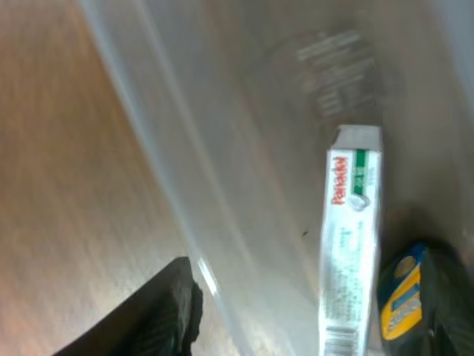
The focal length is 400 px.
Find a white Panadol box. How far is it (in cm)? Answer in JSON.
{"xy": [349, 235], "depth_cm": 18.2}
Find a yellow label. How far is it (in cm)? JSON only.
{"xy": [404, 297], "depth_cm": 19.3}
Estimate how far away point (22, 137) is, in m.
0.257
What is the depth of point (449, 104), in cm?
22.0
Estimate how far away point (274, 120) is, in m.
0.234
